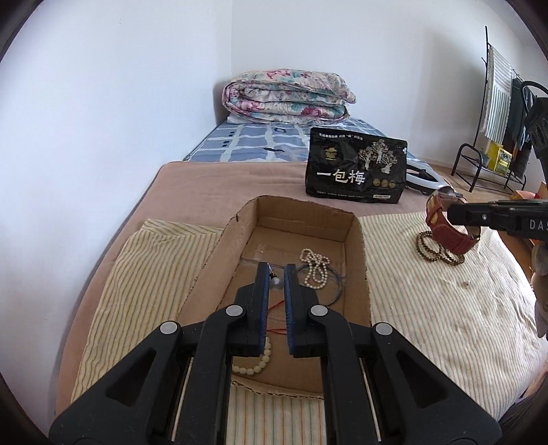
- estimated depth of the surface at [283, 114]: 106.6 cm.
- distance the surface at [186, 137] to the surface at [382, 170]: 66.2 cm.
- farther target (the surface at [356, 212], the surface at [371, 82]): The surface at [371, 82].
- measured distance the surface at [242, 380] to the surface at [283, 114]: 116.0 cm.
